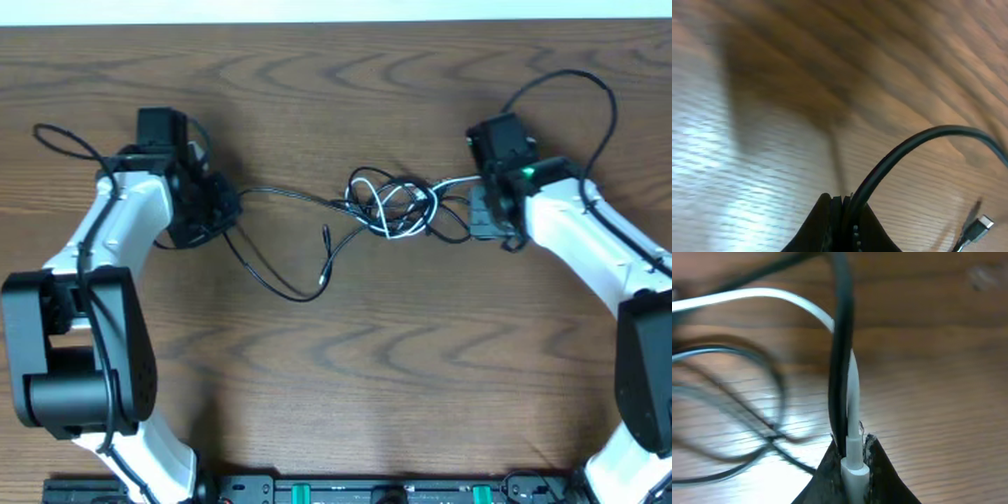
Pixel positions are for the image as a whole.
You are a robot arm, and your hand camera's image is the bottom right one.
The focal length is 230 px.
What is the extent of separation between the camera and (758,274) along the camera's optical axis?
12.4 centimetres

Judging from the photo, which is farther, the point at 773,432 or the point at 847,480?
the point at 773,432

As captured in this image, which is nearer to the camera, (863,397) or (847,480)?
(847,480)

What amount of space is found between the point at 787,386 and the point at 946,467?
119 mm

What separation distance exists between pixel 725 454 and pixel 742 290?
0.311 ft

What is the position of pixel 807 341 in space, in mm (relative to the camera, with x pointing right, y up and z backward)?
(-19, 21, -132)

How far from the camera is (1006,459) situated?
0.154 meters

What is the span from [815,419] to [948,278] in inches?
4.63

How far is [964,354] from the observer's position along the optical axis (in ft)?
0.462

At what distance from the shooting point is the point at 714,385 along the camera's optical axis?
13.1 centimetres

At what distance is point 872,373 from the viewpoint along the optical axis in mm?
137

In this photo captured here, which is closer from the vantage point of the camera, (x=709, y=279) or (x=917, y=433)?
(x=709, y=279)

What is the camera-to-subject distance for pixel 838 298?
13.0 cm

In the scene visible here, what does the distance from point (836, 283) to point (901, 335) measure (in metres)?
0.049

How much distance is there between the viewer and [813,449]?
141mm

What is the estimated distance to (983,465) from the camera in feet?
0.503

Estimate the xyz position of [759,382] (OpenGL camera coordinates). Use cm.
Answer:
(-4.6, -0.3, -13.3)

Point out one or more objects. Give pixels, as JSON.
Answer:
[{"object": "black cable", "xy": [840, 335]}, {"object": "white cable", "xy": [852, 398]}]
